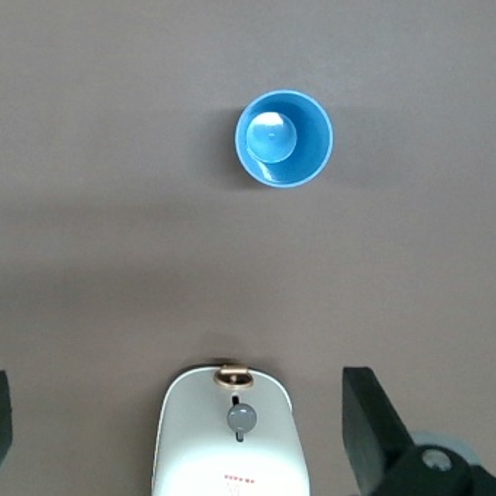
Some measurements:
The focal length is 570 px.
Prompt: From the gripper's perspective, how far above or below its aim is the cup? A rough figure will do.
Response: Go 5 centimeters up.

Prompt: Which way is the cup from the fingertips, left or right, and how far? A rough figure will do.
Response: Maybe 9 centimeters right.

Prompt: The cup: still ahead of the fingertips after they advance 60 centimeters in the direction they face? Write 1 for yes and 0 for no.
Response: 0

